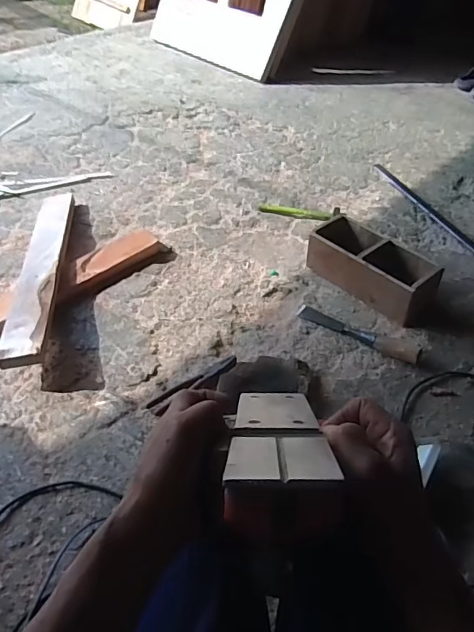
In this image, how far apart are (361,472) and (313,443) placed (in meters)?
0.04

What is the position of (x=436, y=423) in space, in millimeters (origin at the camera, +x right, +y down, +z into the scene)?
(371, 200, 841)

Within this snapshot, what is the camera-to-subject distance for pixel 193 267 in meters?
1.21

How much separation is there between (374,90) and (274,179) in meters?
0.87

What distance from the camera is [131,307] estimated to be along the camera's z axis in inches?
43.41

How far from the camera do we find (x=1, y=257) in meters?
1.25

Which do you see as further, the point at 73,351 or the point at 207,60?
the point at 207,60

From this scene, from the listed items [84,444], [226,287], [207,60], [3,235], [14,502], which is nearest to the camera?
[14,502]

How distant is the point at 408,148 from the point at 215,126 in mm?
701

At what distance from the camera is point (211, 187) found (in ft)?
4.88

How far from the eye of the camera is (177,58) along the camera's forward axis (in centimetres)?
230.3

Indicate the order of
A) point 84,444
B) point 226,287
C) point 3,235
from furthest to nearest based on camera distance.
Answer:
point 3,235
point 226,287
point 84,444

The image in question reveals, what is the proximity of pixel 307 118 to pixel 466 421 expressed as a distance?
139.0 centimetres

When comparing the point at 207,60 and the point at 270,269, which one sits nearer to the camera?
the point at 270,269

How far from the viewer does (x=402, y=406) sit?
86.5 cm

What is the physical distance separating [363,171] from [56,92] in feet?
4.25

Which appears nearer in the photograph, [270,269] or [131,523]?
[131,523]

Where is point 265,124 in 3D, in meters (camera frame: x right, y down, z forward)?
(0.119, -0.709, 1.817)

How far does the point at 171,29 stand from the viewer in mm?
2455

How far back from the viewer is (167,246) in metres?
1.27

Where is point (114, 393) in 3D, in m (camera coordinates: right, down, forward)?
(-0.230, 0.152, 0.927)

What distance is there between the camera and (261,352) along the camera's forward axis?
3.250ft

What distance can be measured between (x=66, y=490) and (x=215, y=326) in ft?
1.46
